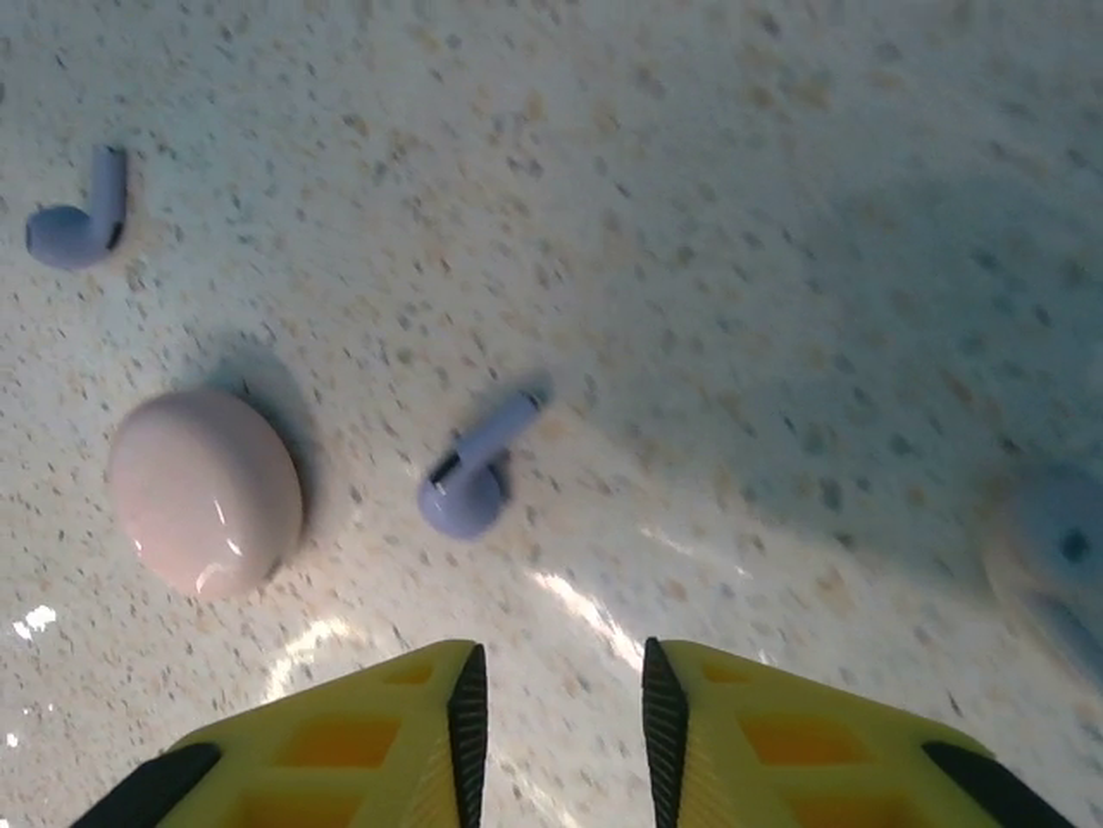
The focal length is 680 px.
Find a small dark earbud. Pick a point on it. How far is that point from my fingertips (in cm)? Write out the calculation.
Where the fingertips would meet: at (564, 671), depth: about 9.3 cm
Small dark earbud: at (66, 237), depth: about 15.9 cm
Forward = object depth - fingertip depth = 15.9 - 9.3 = 6.6 cm
Right of the fingertips: about -11.8 cm
Down from the fingertips: about -7.8 cm
Straight-line distance = sqrt(forward^2 + right^2 + down^2) = sqrt(6.6^2 + (-11.8)^2 + (-7.8)^2) = 15.6 cm
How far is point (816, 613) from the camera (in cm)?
11.2
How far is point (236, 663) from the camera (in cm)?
18.2
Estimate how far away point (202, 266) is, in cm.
15.7
